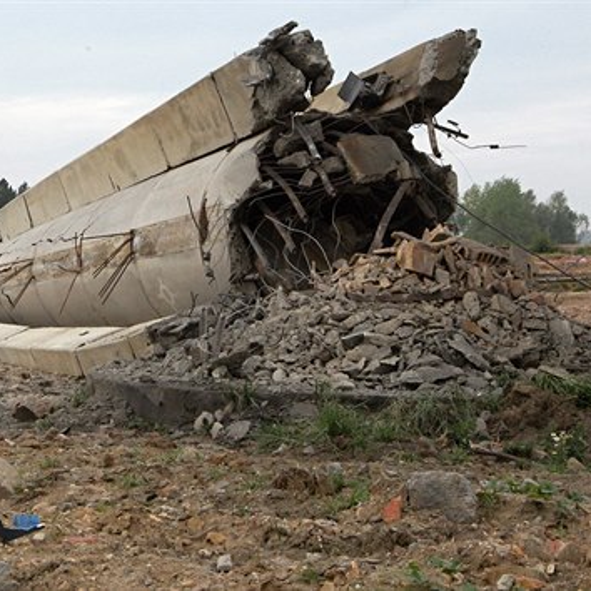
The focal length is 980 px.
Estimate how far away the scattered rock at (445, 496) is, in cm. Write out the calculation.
Endpoints: (404, 485), (477, 507)
Actual span ≈ 33.7 cm
Span in pixels = √((477 - 404)² + (507 - 485)²) = 76 px
Distance from the camera = focal length × actual span / span in pixels = 980 × 33.7 / 76 = 434.6 cm
